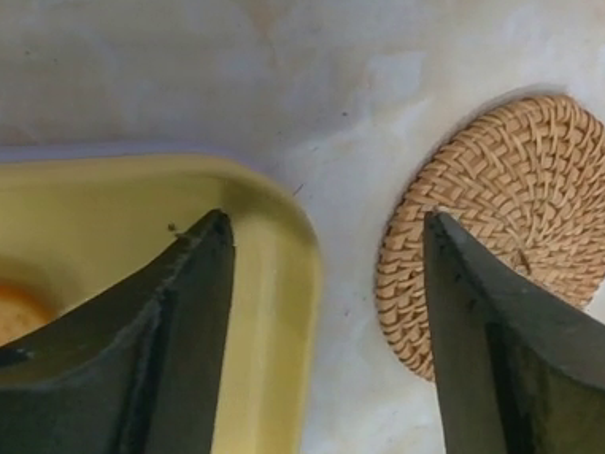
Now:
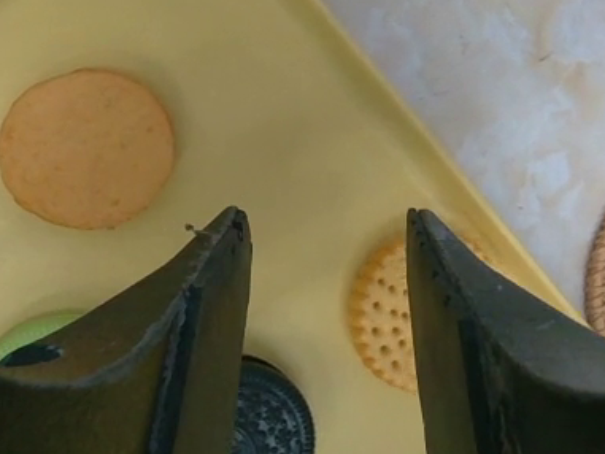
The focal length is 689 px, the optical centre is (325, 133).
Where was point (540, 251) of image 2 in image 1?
[354, 173]
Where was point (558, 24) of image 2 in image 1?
out of view
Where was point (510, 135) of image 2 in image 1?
[357, 15]
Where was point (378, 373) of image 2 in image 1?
hidden
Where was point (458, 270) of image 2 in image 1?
on the gripper
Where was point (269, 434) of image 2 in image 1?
out of view
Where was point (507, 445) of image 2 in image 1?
on the gripper
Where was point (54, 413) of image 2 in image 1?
on the gripper
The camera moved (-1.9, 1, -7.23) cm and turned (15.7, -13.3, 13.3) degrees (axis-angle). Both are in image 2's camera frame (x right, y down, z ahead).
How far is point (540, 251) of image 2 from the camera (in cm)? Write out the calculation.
Same point in image 1: (354, 173)
Lens distortion: small
Corrected for the turn = (354, 173) rotated by (-15.7, 13.3, -13.3) degrees = (558, 347)
Disparity in y = 347 - 251 = 96 px
Pixels from centre = 347 - 133 = 214 px
Depth = (focal length * move down - pixels from centre * move ahead) / disparity = (689 * 1 - 214 * (-7.23)) / 96 = (689 - (-1547.22)) / 96 = 2236.22 / 96 = 23.3 cm
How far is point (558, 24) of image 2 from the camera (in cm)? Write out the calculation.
Same point in image 1: out of view, so can't triangulate
Depth ~ 23.8 cm
